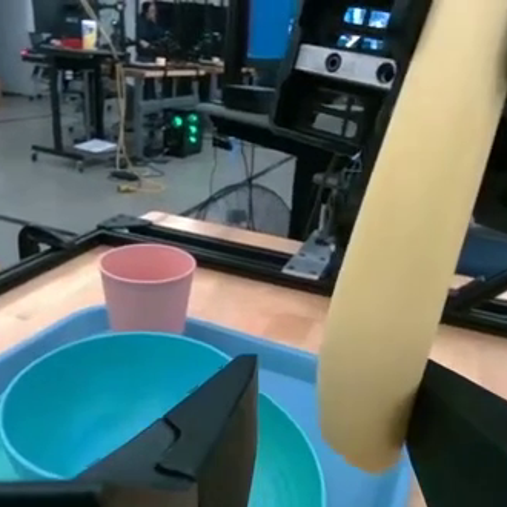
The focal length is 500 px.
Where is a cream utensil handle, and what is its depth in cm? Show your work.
Position in the image: (414, 217)
Edge pixels: (361, 210), (461, 239)
Size in pixels = sqrt((461 - 361)**2 + (239 - 210)**2) = 104 px
Actual size ~ 1.7 cm
Depth = focal length * actual size / size in pixels = 500 * 1.7 / 104 = 8.2 cm
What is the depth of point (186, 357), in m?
0.37
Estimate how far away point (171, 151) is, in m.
4.87
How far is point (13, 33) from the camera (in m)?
5.22
